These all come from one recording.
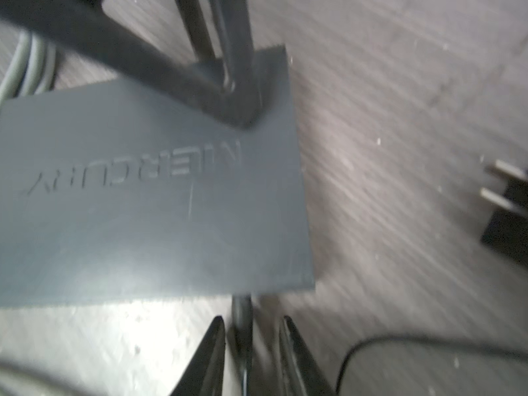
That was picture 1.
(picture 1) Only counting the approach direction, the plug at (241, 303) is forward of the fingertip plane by 6mm.
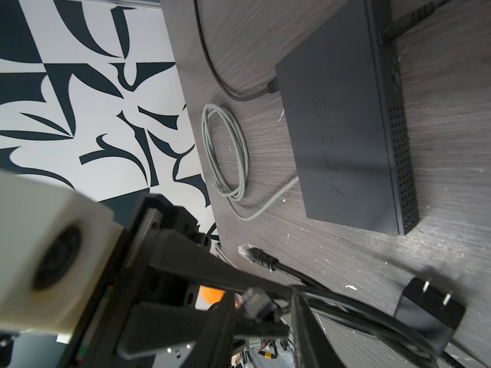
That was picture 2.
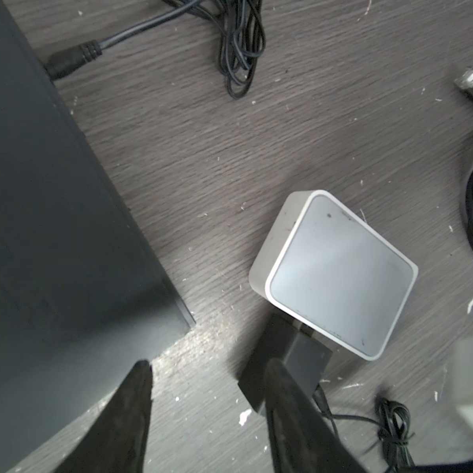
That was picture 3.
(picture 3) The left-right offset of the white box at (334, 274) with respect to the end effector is 80mm right.
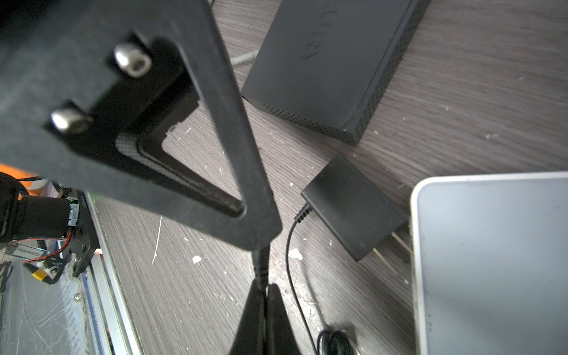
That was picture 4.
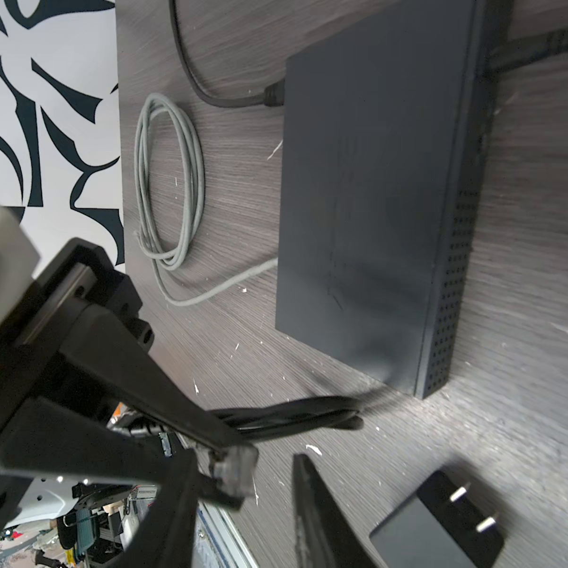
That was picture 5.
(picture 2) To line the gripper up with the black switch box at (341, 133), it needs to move 67mm right.
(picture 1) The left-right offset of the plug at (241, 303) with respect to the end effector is 4mm left.
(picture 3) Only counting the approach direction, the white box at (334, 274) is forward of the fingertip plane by 70mm.
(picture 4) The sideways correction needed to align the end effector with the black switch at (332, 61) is 42mm right.
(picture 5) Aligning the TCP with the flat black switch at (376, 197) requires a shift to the right.
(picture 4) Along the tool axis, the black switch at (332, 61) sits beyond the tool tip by 89mm.
